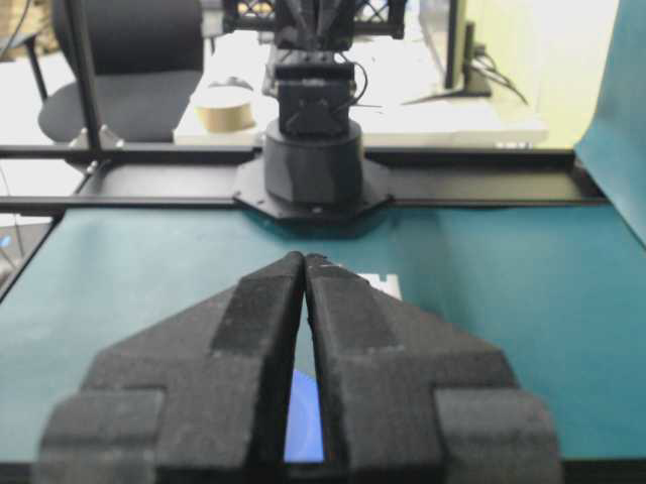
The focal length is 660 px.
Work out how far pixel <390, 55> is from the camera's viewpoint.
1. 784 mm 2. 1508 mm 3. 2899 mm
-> 2.
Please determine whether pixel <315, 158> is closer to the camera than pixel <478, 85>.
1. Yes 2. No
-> 1.
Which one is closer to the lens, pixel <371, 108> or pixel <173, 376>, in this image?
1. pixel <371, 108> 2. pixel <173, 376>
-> 2.
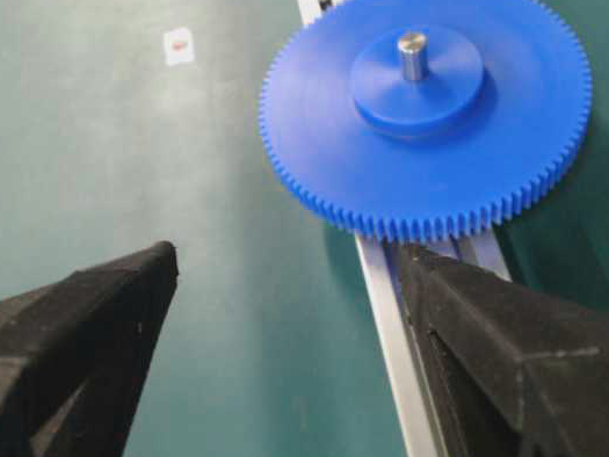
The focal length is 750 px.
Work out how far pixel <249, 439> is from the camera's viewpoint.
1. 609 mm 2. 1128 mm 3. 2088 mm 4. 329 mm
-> 4.
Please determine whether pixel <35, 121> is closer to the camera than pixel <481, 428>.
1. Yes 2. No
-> 2.
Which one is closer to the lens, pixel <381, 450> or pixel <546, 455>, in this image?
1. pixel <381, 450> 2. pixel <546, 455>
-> 2.
